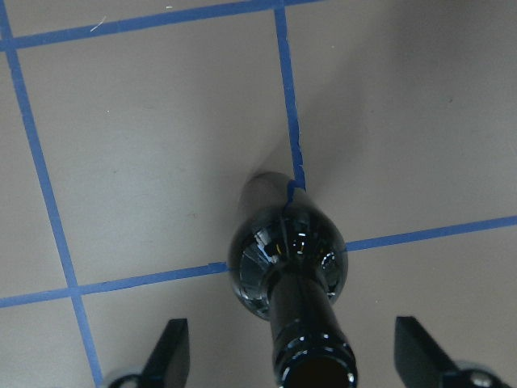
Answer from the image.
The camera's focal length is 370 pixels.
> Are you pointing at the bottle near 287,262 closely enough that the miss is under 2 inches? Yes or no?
yes
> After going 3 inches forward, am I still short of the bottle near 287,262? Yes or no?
no
